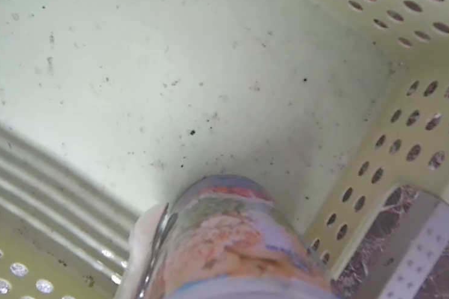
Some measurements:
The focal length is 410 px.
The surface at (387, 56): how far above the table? 0.000 meters.
